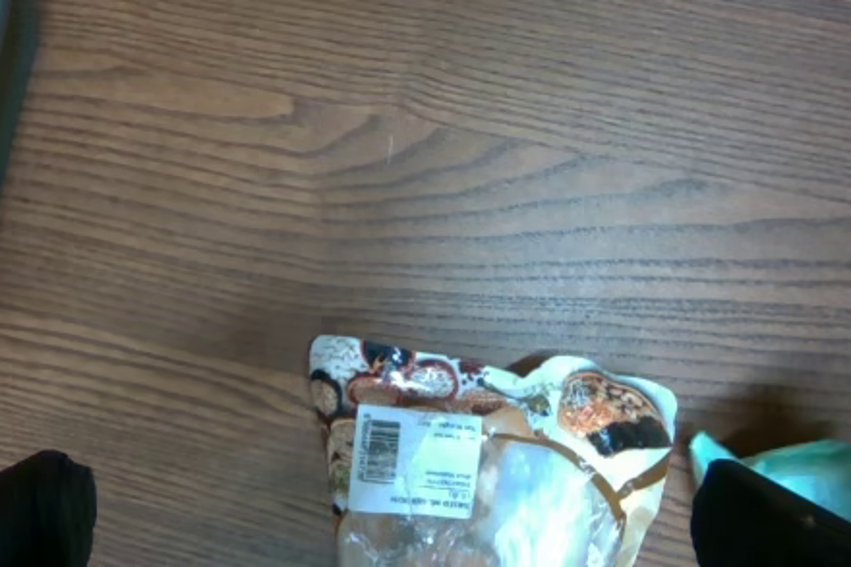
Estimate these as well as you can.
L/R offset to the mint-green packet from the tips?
right: 17 centimetres
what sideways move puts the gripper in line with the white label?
right: 1 centimetre
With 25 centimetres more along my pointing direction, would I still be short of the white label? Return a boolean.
false
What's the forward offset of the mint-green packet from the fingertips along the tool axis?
11 centimetres
